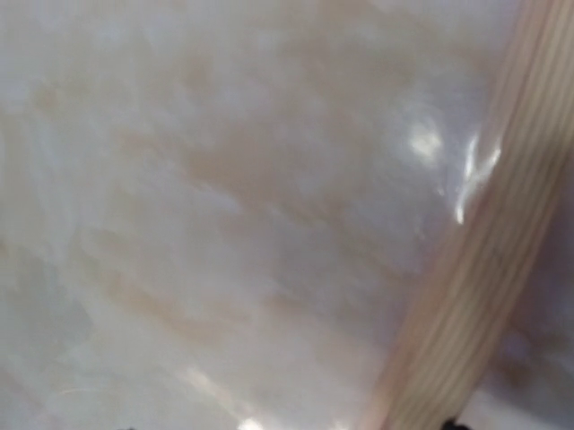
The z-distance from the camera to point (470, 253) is 0.104 m.
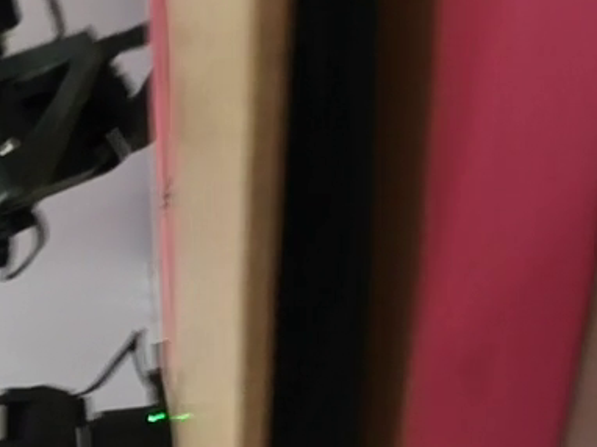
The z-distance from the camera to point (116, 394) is 0.945 m.
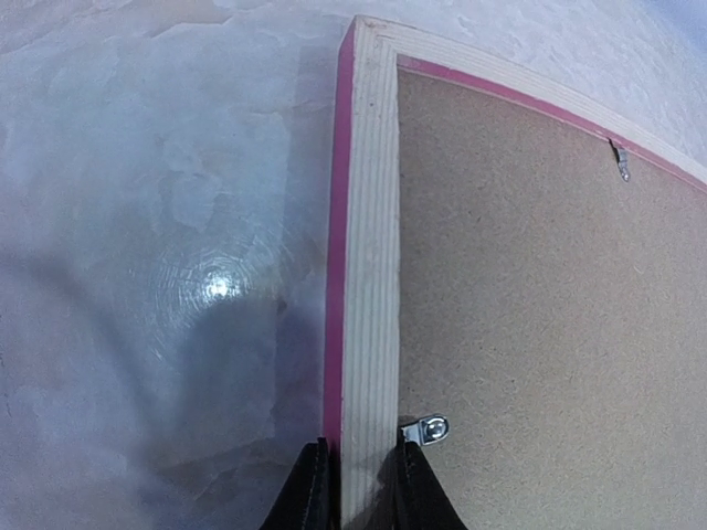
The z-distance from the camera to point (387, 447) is 0.089 m.
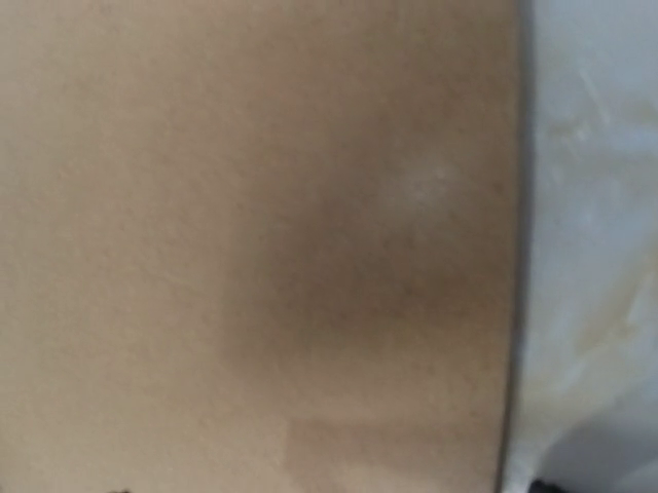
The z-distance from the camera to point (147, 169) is 0.131 m.
